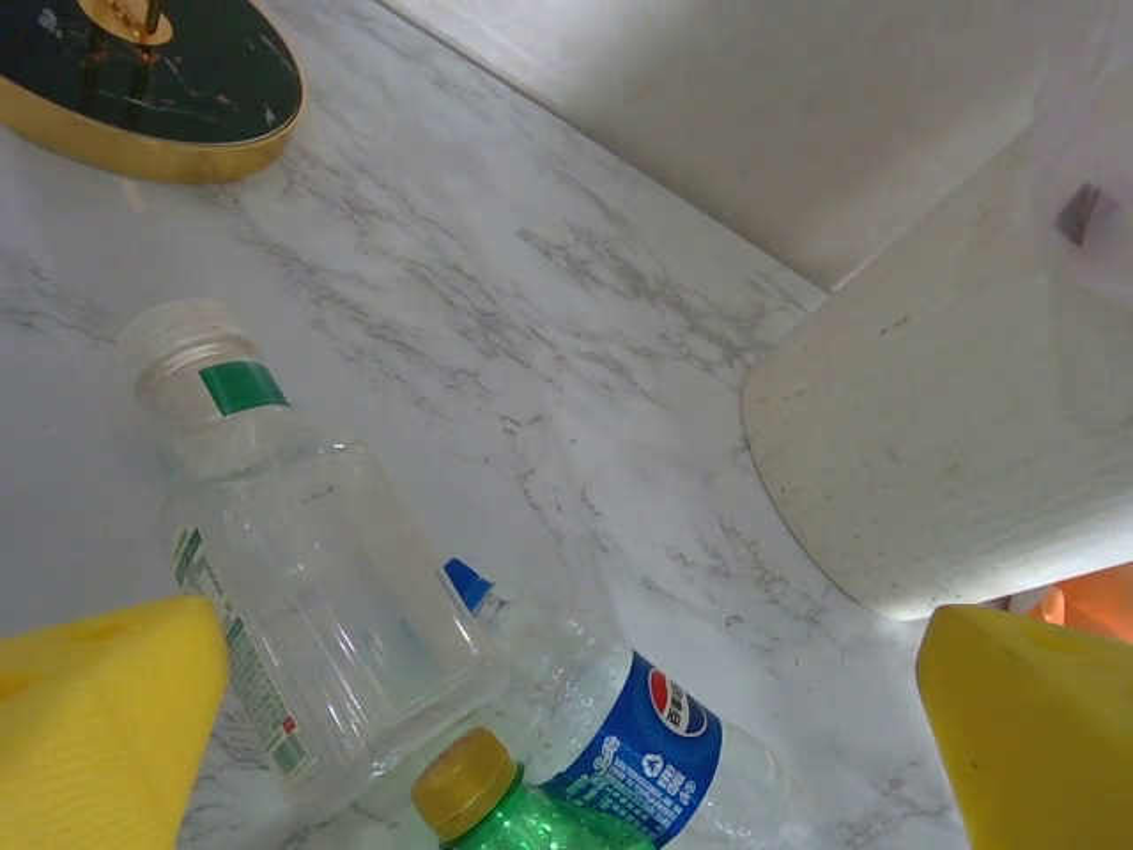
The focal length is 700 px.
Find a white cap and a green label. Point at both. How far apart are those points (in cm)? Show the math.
White cap: pixel (170, 328), depth: about 22.1 cm
Green label: pixel (241, 385), depth: about 21.8 cm
Offset across the image: about 3.1 cm
Depth offset = 22.1 - 21.8 = 0.3 cm
Total distance = sqrt(offset across the image^2 + depth offset^2) = sqrt(3.1^2 + 0.3^2) = 3.1 cm
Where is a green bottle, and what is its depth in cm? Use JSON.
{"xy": [473, 801], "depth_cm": 19.5}
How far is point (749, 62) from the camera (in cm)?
53.0
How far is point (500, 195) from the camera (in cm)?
44.1
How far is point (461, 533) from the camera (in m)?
0.290
